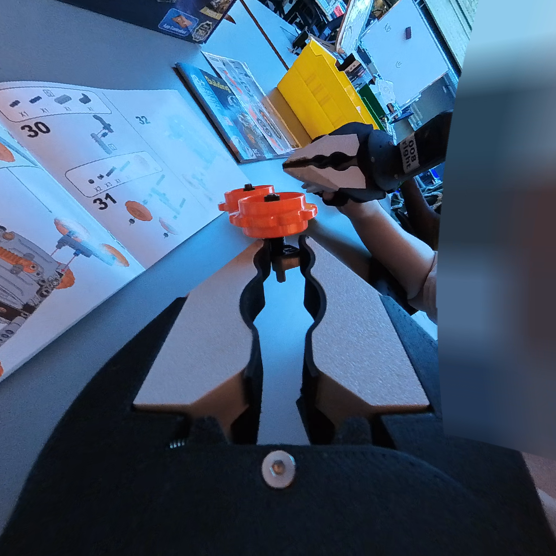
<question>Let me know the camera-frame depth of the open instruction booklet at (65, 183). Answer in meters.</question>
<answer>0.166 meters</answer>
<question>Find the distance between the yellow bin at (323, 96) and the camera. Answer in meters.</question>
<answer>0.537 meters</answer>
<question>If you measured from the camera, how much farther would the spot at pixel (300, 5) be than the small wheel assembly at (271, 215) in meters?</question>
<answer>3.563 meters</answer>
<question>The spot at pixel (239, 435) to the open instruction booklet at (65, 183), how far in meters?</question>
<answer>0.178 meters</answer>
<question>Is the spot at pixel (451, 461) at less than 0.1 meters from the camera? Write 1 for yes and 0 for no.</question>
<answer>1</answer>
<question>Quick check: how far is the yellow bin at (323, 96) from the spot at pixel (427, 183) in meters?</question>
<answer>1.644 meters</answer>
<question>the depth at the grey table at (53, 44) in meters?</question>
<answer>0.205 meters</answer>
